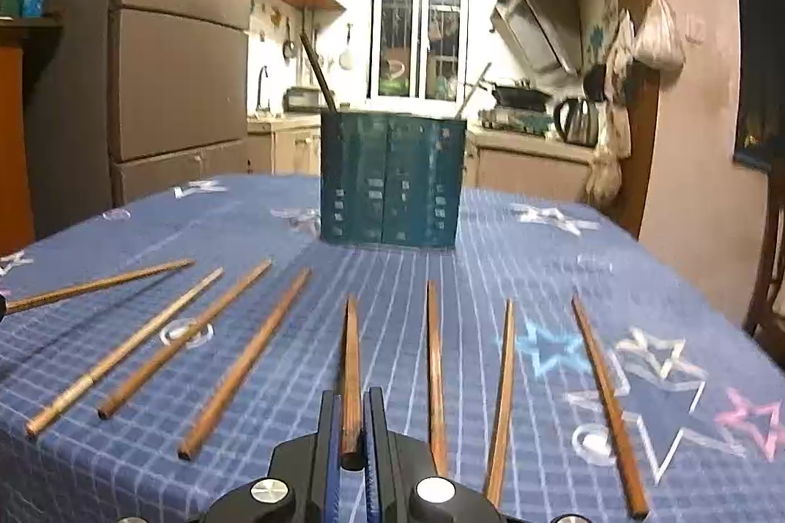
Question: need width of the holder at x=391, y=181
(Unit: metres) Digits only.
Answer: 0.145

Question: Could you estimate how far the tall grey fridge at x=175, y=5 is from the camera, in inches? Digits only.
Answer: 34.6

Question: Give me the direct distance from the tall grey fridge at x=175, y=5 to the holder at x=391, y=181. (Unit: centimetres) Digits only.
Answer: 85.4

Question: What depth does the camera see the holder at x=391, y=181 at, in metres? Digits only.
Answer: 0.439

